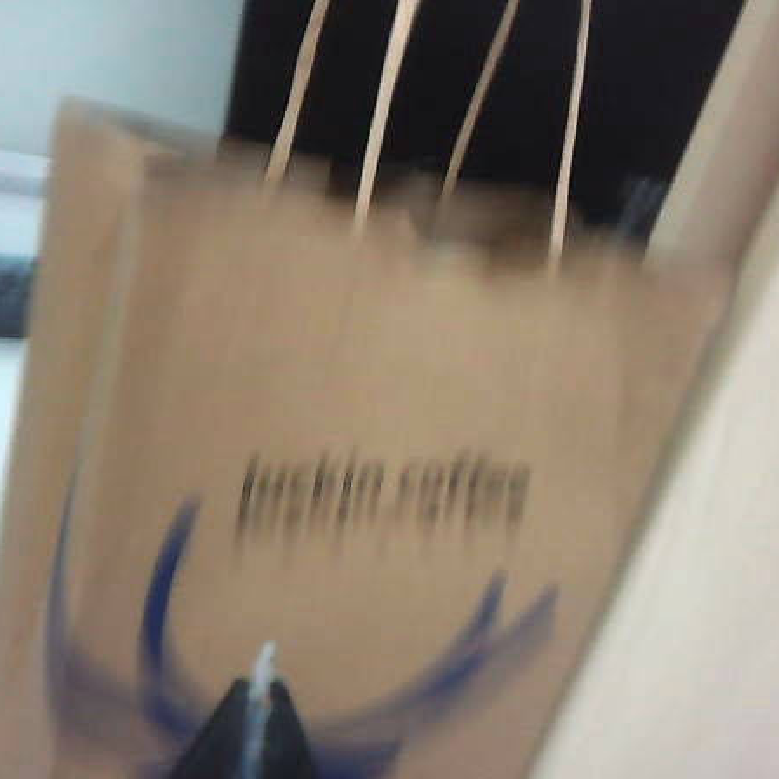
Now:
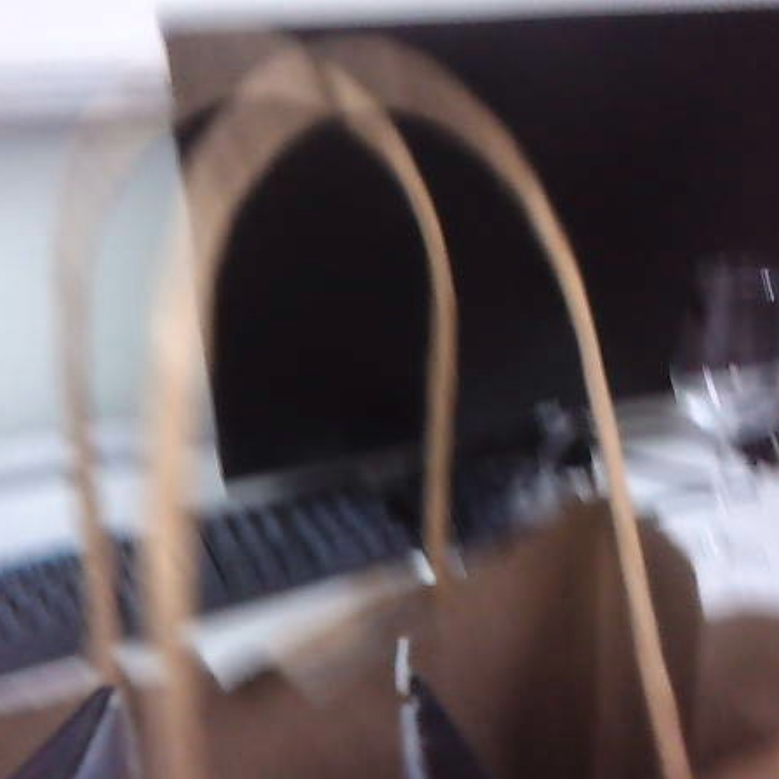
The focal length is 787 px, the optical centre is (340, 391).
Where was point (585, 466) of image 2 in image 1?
hidden
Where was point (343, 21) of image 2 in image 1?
out of view
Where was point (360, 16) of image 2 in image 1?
out of view
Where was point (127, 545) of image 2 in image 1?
hidden
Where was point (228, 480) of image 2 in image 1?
hidden
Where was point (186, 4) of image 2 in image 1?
out of view
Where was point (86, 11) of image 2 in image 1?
out of view
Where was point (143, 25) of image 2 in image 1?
out of view
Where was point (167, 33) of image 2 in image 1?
out of view
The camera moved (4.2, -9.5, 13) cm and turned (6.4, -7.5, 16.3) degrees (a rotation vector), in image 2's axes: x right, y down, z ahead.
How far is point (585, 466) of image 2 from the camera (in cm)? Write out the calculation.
In image 1: hidden, so can't triangulate
Estimated depth ≈ 71.5 cm
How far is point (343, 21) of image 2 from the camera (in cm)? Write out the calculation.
In image 1: out of view, so can't triangulate
Estimated depth ≈ 52.3 cm
